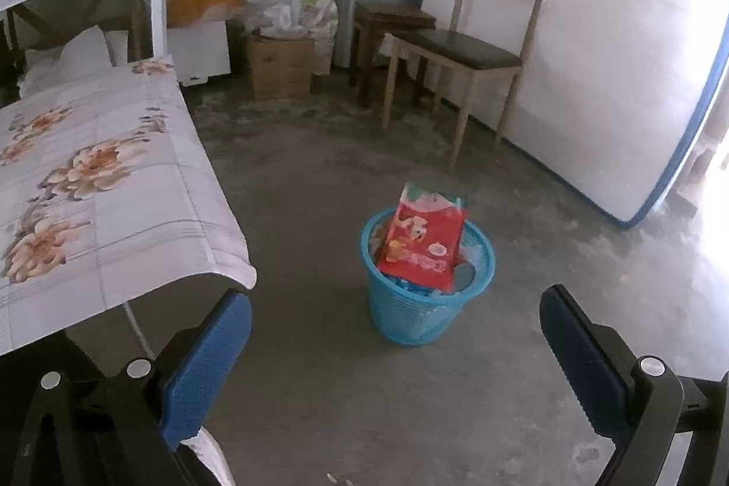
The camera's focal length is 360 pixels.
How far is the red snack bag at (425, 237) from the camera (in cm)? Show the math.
True size ~ 13.8 cm
Edges: (390, 226), (458, 248)
Size in the image = sqrt((458 - 390)**2 + (248 - 226)**2) = 71 px
Distance = focal length * true size / size in the image = 360 * 13.8 / 71 = 70.0 cm
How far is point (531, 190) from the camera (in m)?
1.27
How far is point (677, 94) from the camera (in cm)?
93.1
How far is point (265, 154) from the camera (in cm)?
118.3
